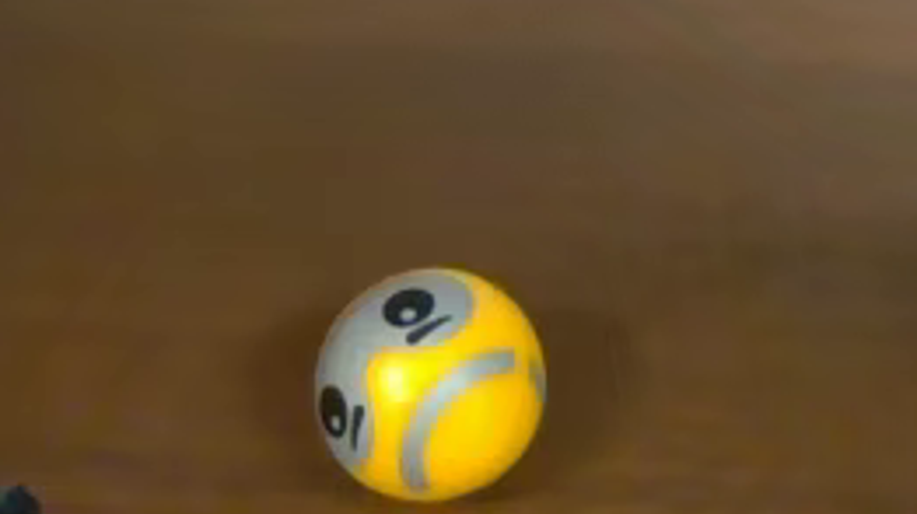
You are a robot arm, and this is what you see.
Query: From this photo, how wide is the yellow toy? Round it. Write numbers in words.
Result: six centimetres
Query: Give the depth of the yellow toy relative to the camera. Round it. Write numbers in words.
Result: twenty-seven centimetres
